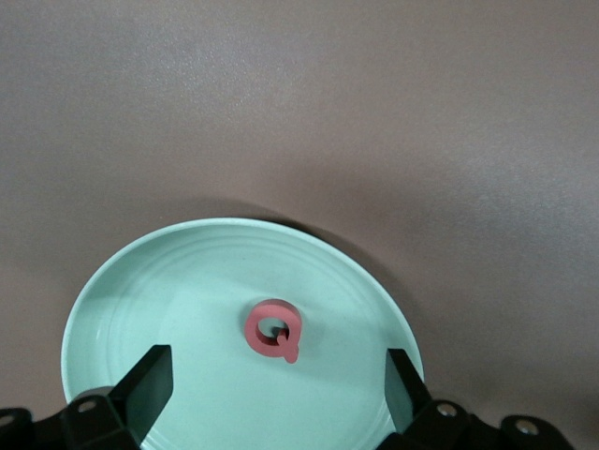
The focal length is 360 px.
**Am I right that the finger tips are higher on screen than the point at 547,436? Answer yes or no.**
Yes.

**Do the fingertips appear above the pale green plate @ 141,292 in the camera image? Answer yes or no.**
No.

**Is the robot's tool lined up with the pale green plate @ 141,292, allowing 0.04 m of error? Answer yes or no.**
No.

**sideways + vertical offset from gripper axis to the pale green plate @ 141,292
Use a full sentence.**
To center the pale green plate @ 141,292 on the tool axis, the gripper moves 8.2 cm left and 2.2 cm up.

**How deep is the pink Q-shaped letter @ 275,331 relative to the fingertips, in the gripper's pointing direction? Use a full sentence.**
Depth-wise, along the approach, the pink Q-shaped letter @ 275,331 lies in front of the fingers by 4.6 cm.

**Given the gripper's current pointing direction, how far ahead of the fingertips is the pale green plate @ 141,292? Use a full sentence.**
In the pointing direction, the distance still to close between the jaws and the pale green plate @ 141,292 is 4.4 cm.

